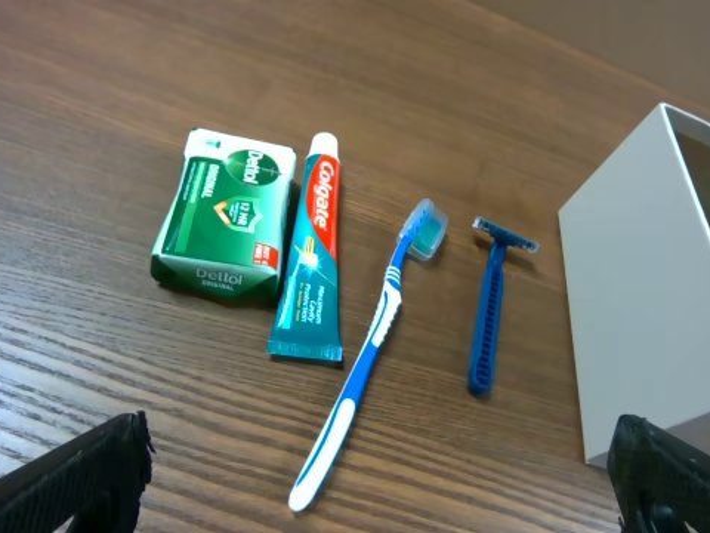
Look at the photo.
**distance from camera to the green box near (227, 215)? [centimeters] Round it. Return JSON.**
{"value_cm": 23}

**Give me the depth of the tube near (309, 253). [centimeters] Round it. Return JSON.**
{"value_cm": 24}

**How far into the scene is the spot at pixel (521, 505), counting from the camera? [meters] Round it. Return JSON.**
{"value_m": 0.21}

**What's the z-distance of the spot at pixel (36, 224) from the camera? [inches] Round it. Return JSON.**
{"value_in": 9}

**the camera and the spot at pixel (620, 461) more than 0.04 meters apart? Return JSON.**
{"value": true}

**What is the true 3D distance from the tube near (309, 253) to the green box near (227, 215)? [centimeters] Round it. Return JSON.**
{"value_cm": 4}

